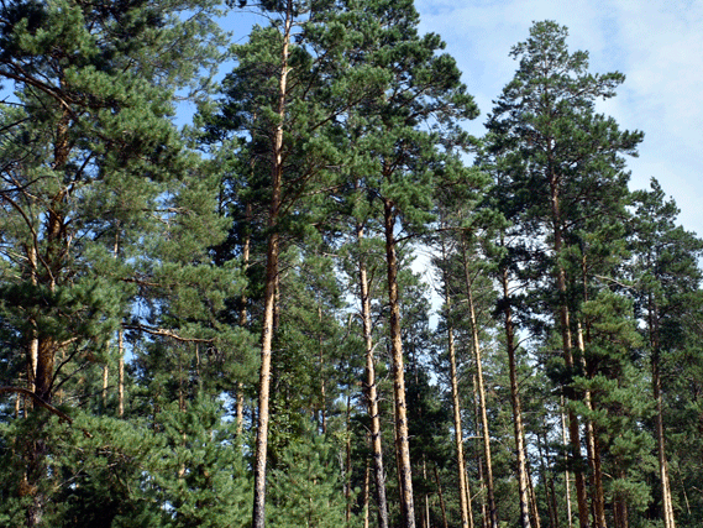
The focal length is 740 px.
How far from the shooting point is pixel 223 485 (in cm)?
1796

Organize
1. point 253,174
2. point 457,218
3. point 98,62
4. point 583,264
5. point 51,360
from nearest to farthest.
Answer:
point 98,62 → point 51,360 → point 253,174 → point 583,264 → point 457,218

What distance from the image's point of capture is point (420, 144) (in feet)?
57.0

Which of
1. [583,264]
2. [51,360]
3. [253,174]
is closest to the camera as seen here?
[51,360]

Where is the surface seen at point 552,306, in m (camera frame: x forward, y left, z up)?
(21.79, -5.90, -1.21)

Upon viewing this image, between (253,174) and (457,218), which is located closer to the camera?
(253,174)

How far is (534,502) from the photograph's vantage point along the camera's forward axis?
3724 centimetres

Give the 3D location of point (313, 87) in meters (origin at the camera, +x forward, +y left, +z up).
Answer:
(17.03, 0.88, 4.10)

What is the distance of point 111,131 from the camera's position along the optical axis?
935cm

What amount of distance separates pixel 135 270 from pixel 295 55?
5.95m

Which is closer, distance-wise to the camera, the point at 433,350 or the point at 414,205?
the point at 414,205

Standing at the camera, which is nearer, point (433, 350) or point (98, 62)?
point (98, 62)

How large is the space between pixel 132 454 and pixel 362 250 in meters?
10.1

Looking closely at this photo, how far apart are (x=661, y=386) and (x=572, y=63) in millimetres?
13014

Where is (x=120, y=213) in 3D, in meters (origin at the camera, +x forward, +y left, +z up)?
(12.58, 3.91, 0.87)

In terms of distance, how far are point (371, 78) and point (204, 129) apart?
5.08m

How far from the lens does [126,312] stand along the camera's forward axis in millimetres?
12877

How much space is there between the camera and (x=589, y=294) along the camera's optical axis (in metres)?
21.5

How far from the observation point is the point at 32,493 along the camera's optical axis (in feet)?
44.7

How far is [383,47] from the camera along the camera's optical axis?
1858 centimetres

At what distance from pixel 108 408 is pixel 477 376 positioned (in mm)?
15280

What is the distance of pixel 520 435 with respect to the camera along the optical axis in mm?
23777

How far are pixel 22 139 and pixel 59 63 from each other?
132 inches
